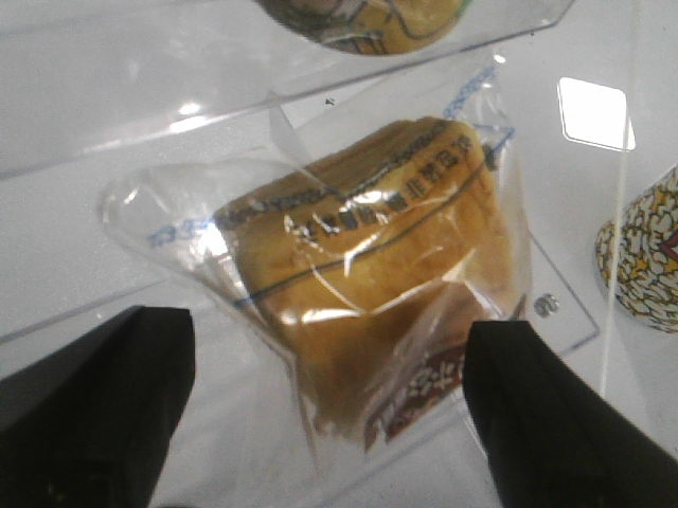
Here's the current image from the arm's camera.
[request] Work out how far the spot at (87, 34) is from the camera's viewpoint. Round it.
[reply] Roughly 36cm.
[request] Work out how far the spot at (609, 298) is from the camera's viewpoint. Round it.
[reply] Roughly 35cm.
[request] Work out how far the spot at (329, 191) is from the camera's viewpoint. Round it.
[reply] Roughly 13cm.
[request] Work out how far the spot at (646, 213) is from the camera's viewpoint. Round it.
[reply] Roughly 32cm.
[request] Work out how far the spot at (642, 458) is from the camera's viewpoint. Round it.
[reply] Roughly 7cm.
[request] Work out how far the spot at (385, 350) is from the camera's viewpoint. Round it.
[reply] Roughly 13cm.
